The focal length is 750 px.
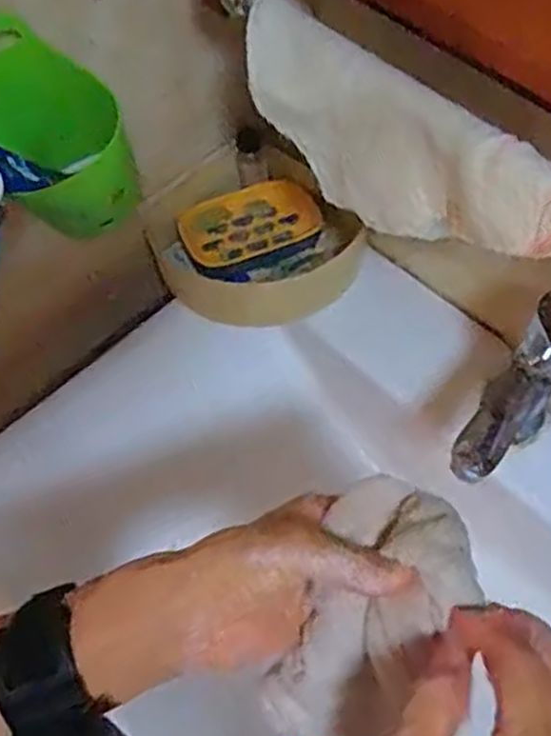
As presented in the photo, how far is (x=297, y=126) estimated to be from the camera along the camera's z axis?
48.6cm

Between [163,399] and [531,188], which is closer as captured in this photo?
[531,188]

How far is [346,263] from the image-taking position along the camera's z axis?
645 millimetres

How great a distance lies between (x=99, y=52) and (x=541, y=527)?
526mm

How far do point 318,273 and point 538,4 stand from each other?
0.307 meters

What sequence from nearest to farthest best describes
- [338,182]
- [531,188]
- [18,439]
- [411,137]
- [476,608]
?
[476,608], [531,188], [411,137], [338,182], [18,439]

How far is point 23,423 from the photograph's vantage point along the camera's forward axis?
2.141 ft

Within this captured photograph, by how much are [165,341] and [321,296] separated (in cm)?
14.4

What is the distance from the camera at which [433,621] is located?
14.17 inches

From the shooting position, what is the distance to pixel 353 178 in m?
0.496

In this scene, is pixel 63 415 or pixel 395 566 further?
pixel 63 415

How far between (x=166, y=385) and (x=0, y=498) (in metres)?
0.157

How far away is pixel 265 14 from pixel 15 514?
438 mm

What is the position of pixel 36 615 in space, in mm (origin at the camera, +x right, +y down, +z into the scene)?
(-110, 113, 378)

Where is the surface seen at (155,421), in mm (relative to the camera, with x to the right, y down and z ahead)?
(-104, 43, 677)

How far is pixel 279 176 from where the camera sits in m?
0.726

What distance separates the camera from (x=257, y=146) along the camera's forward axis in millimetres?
714

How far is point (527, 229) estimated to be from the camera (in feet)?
1.328

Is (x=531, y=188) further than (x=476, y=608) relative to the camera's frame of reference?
Yes

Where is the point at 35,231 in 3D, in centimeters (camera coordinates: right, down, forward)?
(-18.7, -10.9, 59.2)

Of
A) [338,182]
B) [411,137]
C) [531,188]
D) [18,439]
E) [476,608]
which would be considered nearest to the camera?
[476,608]

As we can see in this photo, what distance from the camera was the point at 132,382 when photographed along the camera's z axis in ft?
2.203

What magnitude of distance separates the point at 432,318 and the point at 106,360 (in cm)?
29.6
